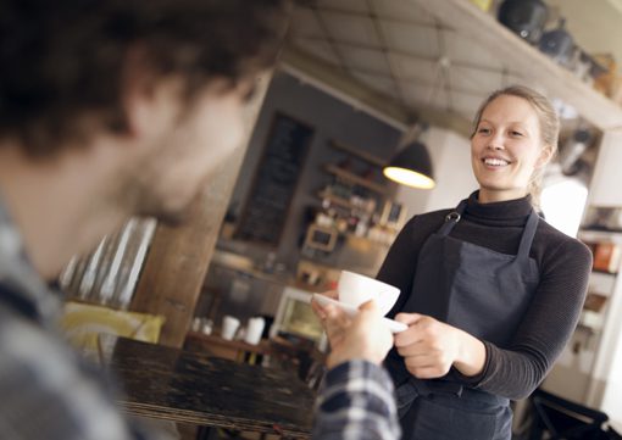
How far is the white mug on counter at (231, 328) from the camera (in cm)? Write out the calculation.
Endpoints: (229, 315), (229, 341)
True span ≈ 17.2 cm
Apparent span = 341 − 315 = 26 px
Focal length ≈ 550 px
Distance = focal length × true span ÷ apparent span = 550 × 17.2 ÷ 26 = 363.8 cm
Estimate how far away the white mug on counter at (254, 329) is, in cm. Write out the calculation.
Endpoints: (258, 317), (251, 344)
True span ≈ 19.5 cm
Apparent span = √((258 − 251)² + (344 − 317)²) = 28 px
Distance = focal length × true span ÷ apparent span = 550 × 19.5 ÷ 28 = 383.0 cm
